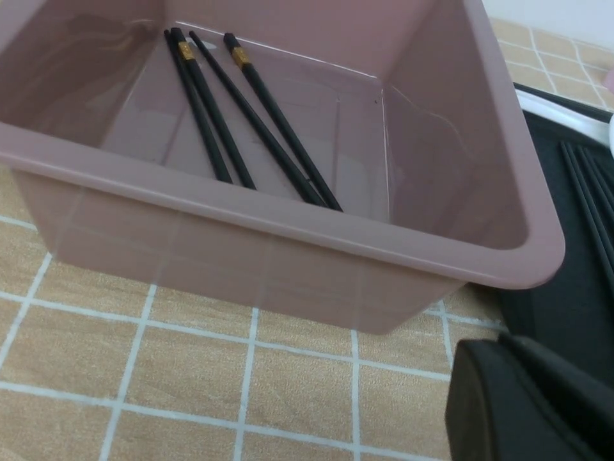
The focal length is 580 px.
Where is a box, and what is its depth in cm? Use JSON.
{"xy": [269, 204], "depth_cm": 18.8}
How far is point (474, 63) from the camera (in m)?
0.31
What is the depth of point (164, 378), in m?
0.24
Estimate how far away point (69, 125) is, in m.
0.28
